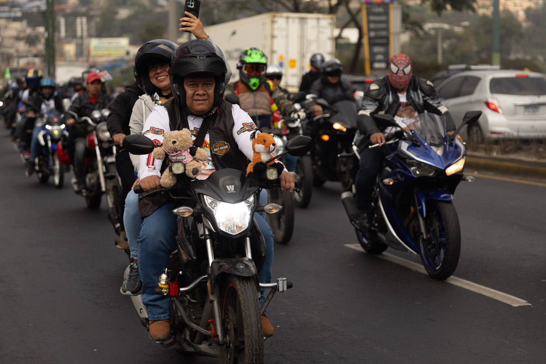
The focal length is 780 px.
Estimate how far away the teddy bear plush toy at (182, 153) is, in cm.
409.4
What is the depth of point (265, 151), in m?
4.129
